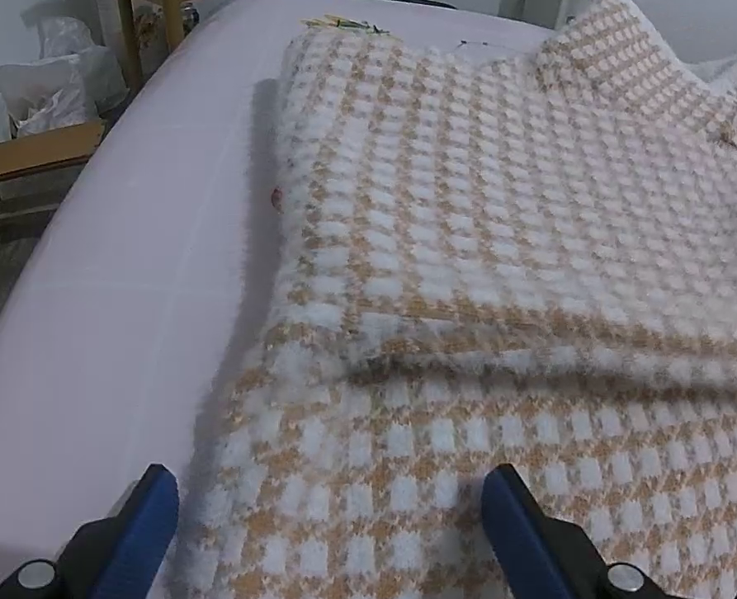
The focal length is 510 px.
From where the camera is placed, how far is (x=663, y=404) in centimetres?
13.5

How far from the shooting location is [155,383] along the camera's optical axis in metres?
0.134

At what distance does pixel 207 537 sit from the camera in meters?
0.099

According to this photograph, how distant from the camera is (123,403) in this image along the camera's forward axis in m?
0.129

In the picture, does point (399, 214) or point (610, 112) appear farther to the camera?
point (610, 112)

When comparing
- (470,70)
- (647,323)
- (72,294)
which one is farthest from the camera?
(470,70)

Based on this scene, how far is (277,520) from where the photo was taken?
0.103m

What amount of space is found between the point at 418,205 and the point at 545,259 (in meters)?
0.042

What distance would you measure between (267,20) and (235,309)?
0.861ft

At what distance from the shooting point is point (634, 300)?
5.38 inches

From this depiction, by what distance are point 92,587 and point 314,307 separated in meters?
0.082

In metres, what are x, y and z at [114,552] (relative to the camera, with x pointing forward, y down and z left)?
(0.072, 0.044, 0.044)

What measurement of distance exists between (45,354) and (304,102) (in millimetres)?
135

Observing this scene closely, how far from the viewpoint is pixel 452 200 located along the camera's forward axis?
161mm

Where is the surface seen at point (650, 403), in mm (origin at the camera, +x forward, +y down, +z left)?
(135, 29, -87)

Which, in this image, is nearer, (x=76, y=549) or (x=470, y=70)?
(x=76, y=549)

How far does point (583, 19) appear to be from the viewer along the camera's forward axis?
26.1 centimetres

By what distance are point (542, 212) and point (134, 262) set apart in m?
0.143

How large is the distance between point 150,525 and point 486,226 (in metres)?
0.126

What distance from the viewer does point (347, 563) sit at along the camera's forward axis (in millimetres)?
102

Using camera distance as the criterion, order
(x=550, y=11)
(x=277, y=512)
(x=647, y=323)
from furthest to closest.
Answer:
1. (x=550, y=11)
2. (x=647, y=323)
3. (x=277, y=512)

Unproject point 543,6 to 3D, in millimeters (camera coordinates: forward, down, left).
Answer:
(1249, -867, -526)

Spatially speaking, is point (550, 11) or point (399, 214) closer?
point (399, 214)
